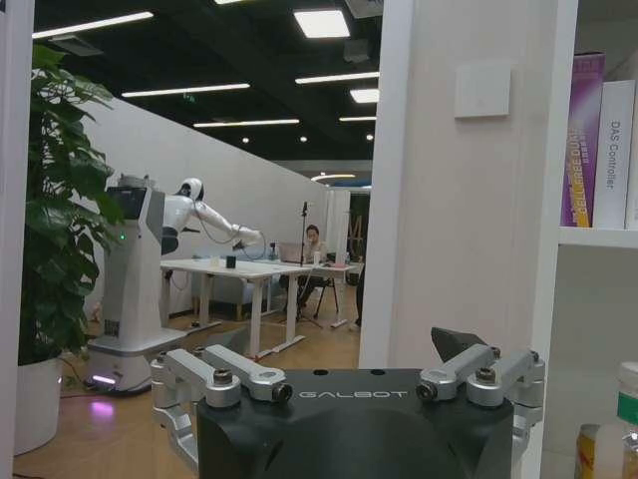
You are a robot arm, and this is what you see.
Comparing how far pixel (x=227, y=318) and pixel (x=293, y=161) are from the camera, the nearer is pixel (x=227, y=318).
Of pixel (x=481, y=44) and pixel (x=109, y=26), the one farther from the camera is pixel (x=109, y=26).
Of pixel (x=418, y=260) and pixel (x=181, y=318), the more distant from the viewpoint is pixel (x=181, y=318).
